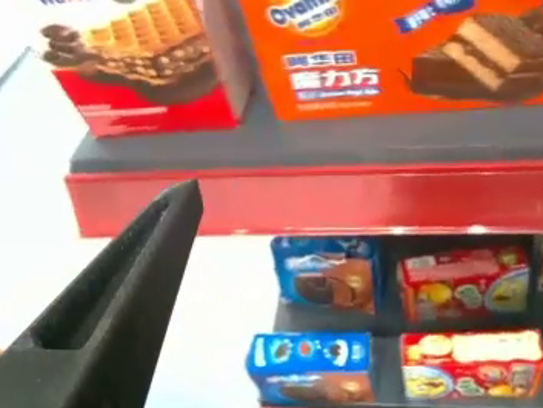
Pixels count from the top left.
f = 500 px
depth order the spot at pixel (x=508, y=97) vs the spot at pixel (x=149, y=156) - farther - The spot at pixel (x=149, y=156).
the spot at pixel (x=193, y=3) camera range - 24.5 cm.
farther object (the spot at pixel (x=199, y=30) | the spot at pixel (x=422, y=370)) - The spot at pixel (x=422, y=370).
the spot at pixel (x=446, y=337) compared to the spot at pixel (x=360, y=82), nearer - The spot at pixel (x=360, y=82).
